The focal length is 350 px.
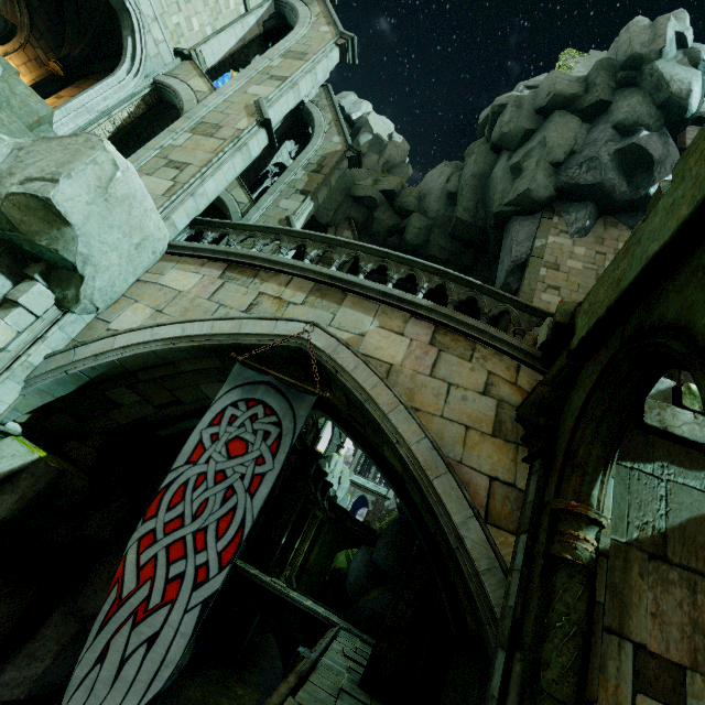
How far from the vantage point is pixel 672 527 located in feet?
13.2

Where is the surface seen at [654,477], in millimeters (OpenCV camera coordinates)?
(3699, 1530, 4312)

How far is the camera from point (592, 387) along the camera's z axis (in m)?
3.95

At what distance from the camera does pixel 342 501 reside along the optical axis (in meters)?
49.5

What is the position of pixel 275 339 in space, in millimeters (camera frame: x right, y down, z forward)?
(-1485, -246, 6836)

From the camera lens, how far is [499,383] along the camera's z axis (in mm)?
6070

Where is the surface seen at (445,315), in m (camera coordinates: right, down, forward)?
(1.77, -0.70, 6.72)

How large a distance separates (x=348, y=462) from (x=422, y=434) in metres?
75.7

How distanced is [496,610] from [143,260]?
8.92 metres

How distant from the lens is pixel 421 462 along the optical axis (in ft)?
17.6

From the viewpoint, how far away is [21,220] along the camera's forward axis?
238 inches

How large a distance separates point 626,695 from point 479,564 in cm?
165

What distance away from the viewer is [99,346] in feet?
22.8

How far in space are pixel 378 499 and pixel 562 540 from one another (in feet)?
172

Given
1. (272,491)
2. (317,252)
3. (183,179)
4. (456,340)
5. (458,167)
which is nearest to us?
(456,340)

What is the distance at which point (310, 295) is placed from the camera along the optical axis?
743 cm

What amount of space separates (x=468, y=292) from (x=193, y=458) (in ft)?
20.0

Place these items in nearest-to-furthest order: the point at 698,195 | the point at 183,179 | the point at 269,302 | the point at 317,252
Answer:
the point at 698,195, the point at 269,302, the point at 317,252, the point at 183,179

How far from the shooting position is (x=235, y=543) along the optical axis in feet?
16.8

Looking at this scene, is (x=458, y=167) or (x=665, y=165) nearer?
(x=665, y=165)

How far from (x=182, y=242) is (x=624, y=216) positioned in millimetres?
16331

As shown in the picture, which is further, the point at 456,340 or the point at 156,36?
the point at 156,36

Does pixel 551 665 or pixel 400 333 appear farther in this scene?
pixel 400 333
